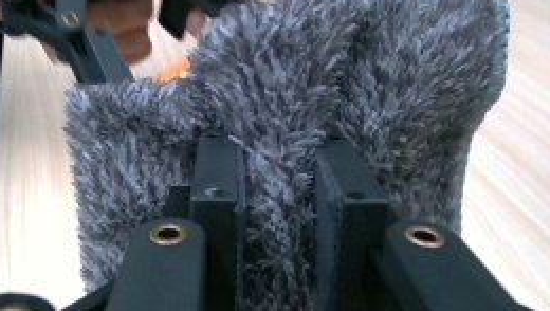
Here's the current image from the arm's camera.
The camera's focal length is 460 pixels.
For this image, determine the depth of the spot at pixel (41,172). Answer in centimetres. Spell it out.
twenty-nine centimetres
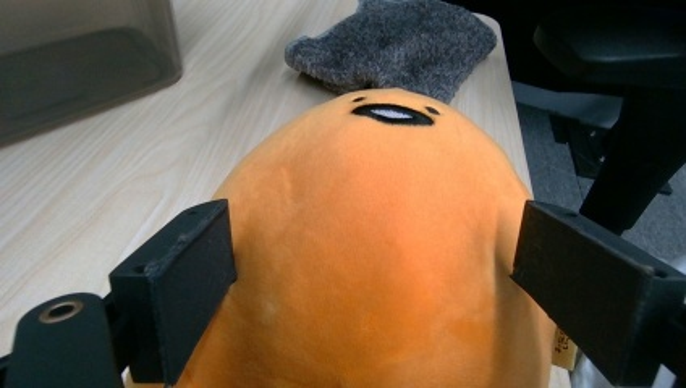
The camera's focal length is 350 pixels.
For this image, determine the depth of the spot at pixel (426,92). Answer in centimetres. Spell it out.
twenty-seven centimetres
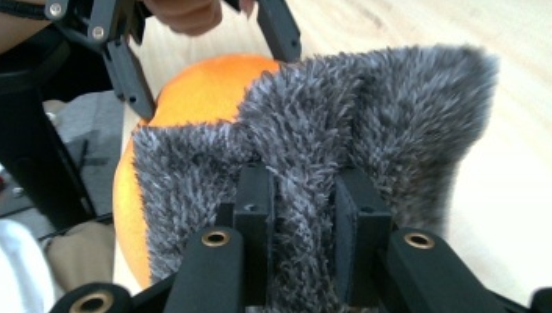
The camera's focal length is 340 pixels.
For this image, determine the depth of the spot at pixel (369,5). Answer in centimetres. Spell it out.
thirty-seven centimetres
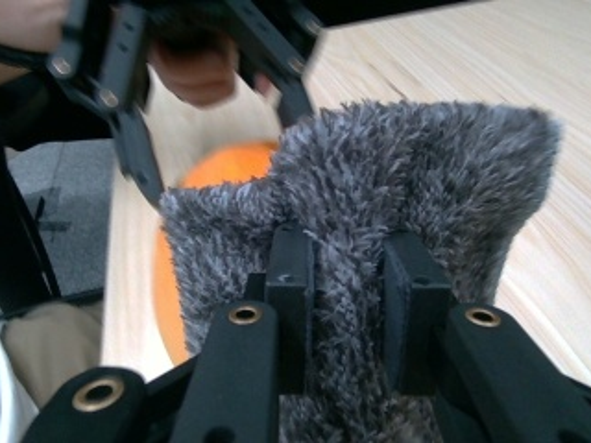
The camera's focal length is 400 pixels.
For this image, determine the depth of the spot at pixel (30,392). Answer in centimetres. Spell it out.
twenty-eight centimetres
